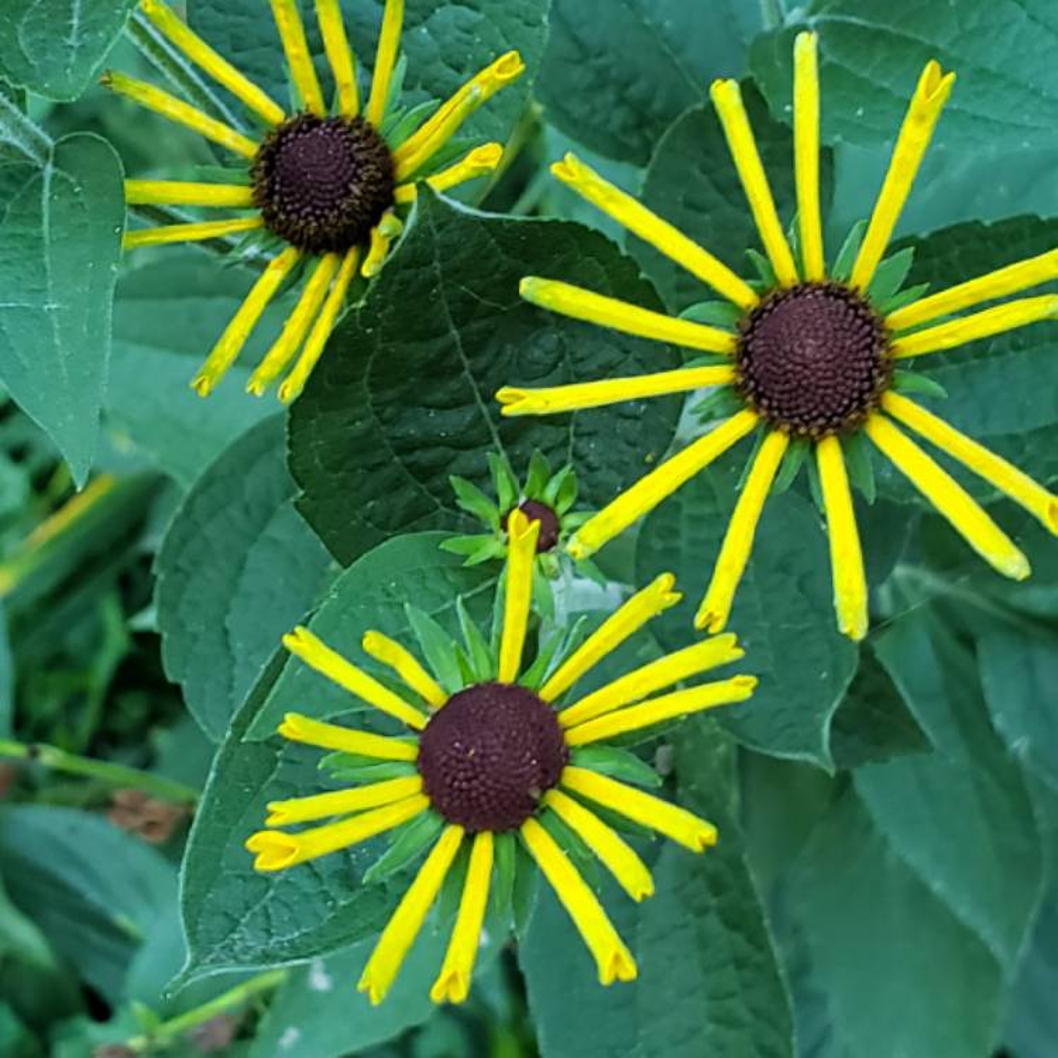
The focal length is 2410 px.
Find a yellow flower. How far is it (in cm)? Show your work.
Pixel: (501, 773)
Opposite edges: (256, 866), (738, 655)
Apparent size = √((738 - 256)² + (866 - 655)²) = 526 px
Physical size ≈ 5.3 cm
Depth = focal length · physical size / apparent size = 2410 · 5.3 / 526 = 24.3 cm
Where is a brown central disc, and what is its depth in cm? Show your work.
Pixel: (813, 360)
Opposite edges: (735, 361), (890, 359)
Apparent size = √((890 - 735)² + (361 - 359)²) = 155 px
Physical size ≈ 1.6 cm
Depth = focal length · physical size / apparent size = 2410 · 1.6 / 155 = 24.9 cm
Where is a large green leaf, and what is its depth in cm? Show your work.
Pixel: (292, 770)
Opposite edges: (216, 969), (406, 538)
Apparent size = √((406 - 216)² + (969 - 538)²) = 471 px
Physical size ≈ 5.1 cm
Depth = focal length · physical size / apparent size = 2410 · 5.1 / 471 = 26.1 cm
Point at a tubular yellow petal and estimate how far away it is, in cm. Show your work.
Pixel: (809, 154)
Opposite edges: (803, 33), (814, 281)
Apparent size = √((814 - 803)² + (281 - 33)²) = 248 px
Physical size ≈ 2.6 cm
Depth = focal length · physical size / apparent size = 2410 · 2.6 / 248 = 25.3 cm
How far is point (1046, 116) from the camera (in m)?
0.279
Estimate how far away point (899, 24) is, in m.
0.293
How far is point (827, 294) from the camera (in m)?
0.254
